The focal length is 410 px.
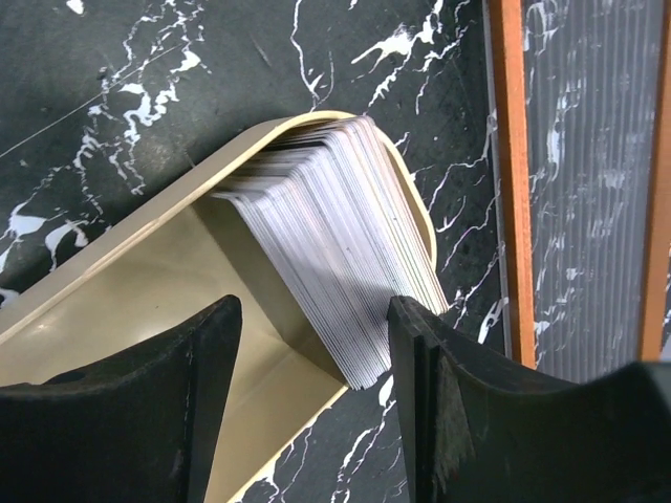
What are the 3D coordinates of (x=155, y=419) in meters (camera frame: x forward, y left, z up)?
(0.076, 0.034, -0.030)

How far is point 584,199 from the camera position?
0.30m

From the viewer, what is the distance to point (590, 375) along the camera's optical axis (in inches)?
14.15

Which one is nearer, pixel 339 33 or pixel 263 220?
pixel 263 220

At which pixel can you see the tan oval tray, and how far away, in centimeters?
(158, 284), 16.2 centimeters

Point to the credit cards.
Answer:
(336,241)

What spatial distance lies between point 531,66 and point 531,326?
15.6cm

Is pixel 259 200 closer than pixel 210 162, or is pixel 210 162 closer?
pixel 259 200

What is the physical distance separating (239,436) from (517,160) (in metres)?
0.19

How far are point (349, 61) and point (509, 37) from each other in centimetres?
7.8

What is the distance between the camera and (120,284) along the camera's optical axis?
6.08 inches

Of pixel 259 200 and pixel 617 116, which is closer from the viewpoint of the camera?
pixel 259 200

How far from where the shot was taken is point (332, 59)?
180 millimetres

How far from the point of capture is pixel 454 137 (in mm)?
224

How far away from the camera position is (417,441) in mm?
99

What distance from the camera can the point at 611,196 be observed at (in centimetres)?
31.1

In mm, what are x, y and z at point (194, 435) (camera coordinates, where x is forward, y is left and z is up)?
(96, 33, -42)

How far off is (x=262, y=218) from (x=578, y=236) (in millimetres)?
272

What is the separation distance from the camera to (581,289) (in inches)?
12.74
